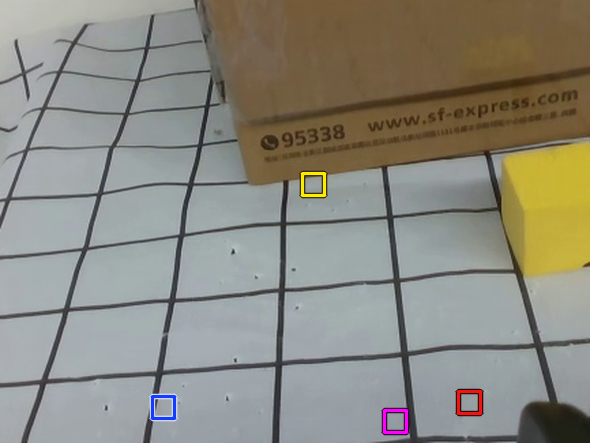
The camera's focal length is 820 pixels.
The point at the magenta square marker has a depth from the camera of 28.4 cm.
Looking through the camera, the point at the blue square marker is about 30.3 cm away.
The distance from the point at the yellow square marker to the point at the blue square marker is 14.0 cm.
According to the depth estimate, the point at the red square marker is 28.6 cm from the camera.
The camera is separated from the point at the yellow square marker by 39.6 cm.
